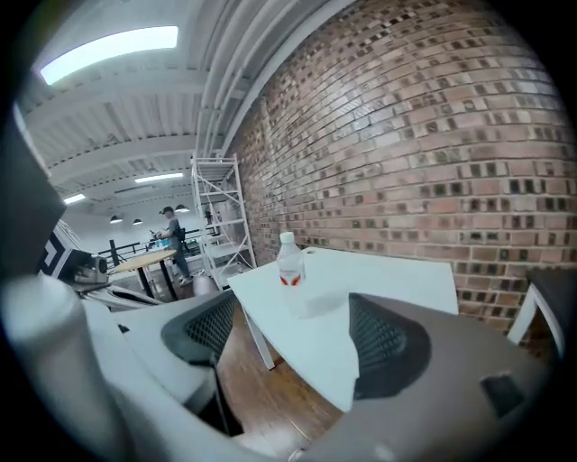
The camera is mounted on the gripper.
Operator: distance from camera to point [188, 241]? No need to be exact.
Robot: About 3.9m.
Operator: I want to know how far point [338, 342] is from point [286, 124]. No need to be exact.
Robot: About 1.3m.
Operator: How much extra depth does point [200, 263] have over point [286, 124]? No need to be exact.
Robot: About 2.5m.
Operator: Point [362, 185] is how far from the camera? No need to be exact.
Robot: About 0.6m.
